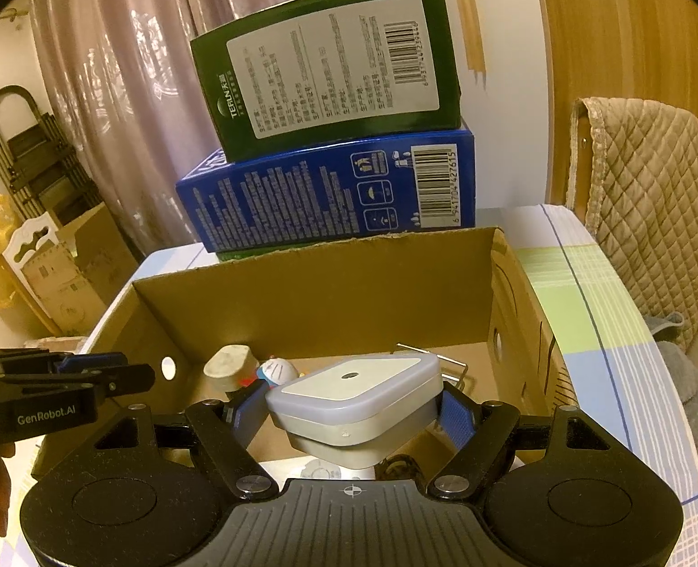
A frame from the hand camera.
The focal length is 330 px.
(1) Please verify whether the lens is less than 10 centimetres from the carton located at (307, 290). (yes/no)
Solution: no
(2) Does the white square box located at (353, 399) fall at a range of less than 4.8 centimetres from the camera? (yes/no)
Solution: no
(3) What distance is the point at (320, 112) from the camera at? Answer in a sentence.
Solution: The depth is 24.0 centimetres.
